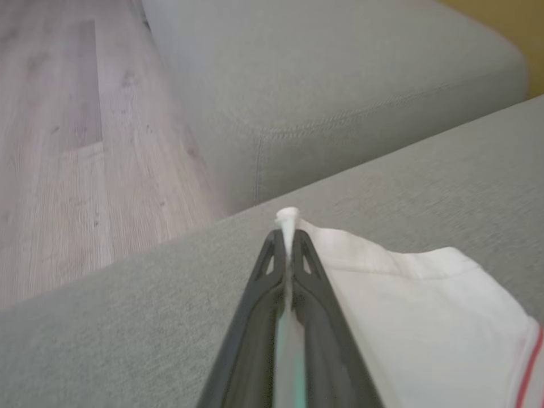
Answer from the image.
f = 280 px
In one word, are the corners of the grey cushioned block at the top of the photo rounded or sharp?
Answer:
Rounded
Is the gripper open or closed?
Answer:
The gripper is closed, with its tips pinching a bit of white fabric.
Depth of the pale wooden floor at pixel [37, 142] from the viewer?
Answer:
903 millimetres.
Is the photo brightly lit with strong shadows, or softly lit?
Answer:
Softly lit
